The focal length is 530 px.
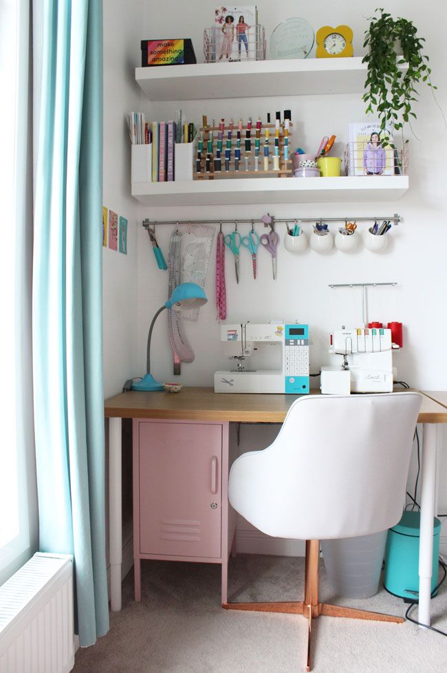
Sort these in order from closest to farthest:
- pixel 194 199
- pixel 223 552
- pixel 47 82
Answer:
pixel 47 82
pixel 223 552
pixel 194 199

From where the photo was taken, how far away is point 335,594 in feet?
7.07

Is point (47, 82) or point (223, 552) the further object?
point (223, 552)

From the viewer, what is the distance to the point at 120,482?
2027 mm

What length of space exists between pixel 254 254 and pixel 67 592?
5.34 feet

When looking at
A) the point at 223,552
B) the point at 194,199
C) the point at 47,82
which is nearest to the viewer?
the point at 47,82

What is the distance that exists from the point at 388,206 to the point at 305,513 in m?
1.53

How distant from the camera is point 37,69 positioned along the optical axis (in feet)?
5.00

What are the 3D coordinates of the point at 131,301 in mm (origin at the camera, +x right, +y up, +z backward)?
(-438, 165, -2523)

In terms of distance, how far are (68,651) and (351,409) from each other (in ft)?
3.45

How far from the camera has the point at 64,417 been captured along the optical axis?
4.95 feet

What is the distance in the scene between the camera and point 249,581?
2.27 m

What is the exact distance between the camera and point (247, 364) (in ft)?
8.38

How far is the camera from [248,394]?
2258 mm

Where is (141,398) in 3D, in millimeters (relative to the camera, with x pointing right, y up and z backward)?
(-332, -251, -2150)

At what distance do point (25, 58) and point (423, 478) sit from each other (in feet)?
6.16

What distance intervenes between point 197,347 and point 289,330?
1.75ft

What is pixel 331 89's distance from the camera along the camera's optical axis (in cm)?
247

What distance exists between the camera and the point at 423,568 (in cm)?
194

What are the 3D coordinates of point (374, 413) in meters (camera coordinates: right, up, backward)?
(0.44, -0.22, -1.54)

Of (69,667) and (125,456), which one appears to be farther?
(125,456)

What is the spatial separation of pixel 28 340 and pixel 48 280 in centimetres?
18

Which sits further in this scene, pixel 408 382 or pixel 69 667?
pixel 408 382
